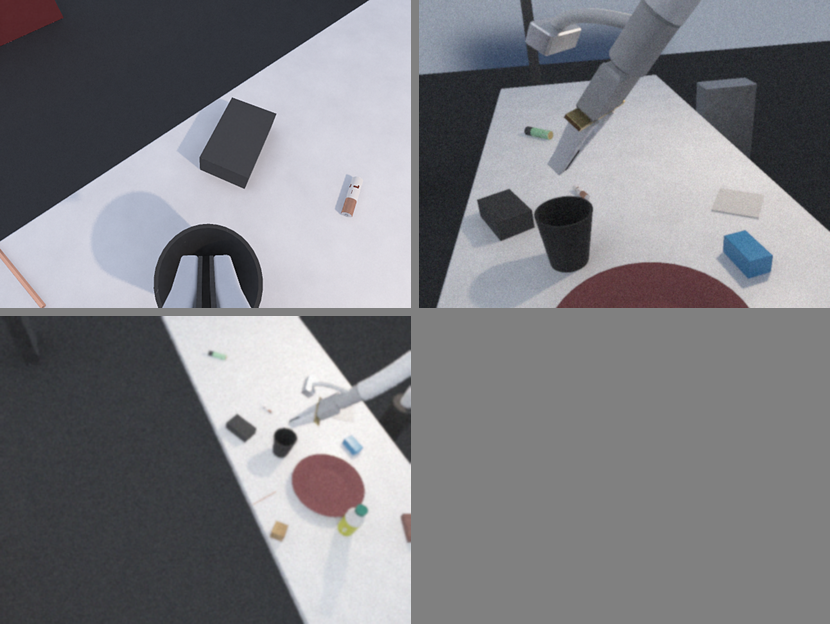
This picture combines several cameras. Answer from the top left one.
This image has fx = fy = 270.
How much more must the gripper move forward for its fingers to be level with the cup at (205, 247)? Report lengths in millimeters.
around 104 millimeters

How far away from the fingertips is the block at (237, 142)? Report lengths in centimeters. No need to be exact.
around 17 centimeters

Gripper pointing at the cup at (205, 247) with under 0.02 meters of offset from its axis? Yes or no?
no

